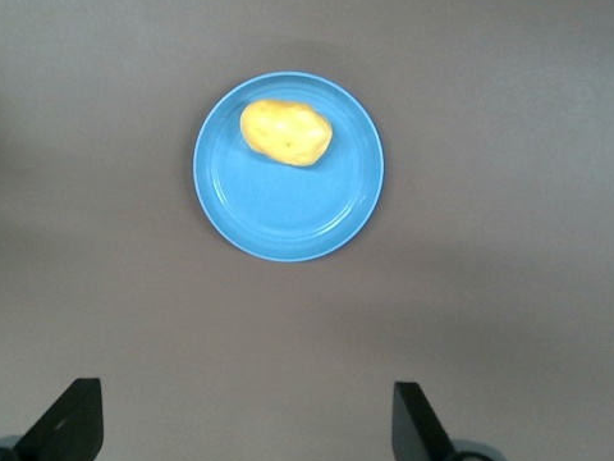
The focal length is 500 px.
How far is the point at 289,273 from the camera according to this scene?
56.2 cm

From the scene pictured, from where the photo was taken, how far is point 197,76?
20.20 inches

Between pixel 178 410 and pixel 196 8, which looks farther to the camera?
pixel 178 410

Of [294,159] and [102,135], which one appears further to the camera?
[102,135]

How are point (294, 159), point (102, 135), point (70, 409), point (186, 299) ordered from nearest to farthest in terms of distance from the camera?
point (70, 409) → point (294, 159) → point (102, 135) → point (186, 299)

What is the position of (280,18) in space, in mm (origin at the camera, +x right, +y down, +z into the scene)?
(-27, -219, 502)

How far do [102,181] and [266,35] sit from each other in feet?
0.782

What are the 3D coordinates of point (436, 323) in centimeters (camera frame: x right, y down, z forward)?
(14.8, 10.6, 57.9)

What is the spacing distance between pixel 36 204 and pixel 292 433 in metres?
0.402

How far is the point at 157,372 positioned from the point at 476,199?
41.7cm

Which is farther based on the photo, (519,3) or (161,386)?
(161,386)

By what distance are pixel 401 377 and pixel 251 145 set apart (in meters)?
0.322

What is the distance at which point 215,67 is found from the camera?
1.678 feet

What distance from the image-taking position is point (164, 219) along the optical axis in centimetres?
54.7

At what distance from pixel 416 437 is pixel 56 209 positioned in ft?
1.721

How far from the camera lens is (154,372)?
0.587 m

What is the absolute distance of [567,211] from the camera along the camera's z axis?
0.554 metres

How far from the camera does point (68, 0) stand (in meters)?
0.493

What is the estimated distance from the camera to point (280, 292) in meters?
0.567

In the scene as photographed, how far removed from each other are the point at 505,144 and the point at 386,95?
0.456ft

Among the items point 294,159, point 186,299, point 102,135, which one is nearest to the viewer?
point 294,159

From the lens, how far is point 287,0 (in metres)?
0.499

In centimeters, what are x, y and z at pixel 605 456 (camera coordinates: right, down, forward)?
(36.1, 27.3, 62.1)
